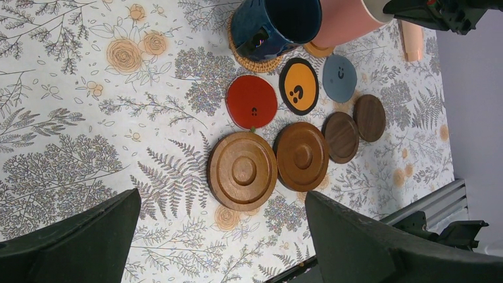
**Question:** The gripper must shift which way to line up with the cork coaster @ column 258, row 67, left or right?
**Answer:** right

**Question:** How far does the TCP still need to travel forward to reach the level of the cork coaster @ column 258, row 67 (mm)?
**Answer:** 285 mm

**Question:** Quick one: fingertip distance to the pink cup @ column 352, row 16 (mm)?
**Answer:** 351 mm

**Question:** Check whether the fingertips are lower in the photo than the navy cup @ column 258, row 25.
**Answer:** yes

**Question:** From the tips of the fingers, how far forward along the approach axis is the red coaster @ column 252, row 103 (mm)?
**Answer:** 242 mm

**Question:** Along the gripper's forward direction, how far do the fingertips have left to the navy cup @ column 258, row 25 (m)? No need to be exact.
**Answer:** 0.25 m

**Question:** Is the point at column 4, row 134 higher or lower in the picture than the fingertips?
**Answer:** higher

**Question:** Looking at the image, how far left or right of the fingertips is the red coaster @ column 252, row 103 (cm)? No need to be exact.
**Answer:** right 4 cm

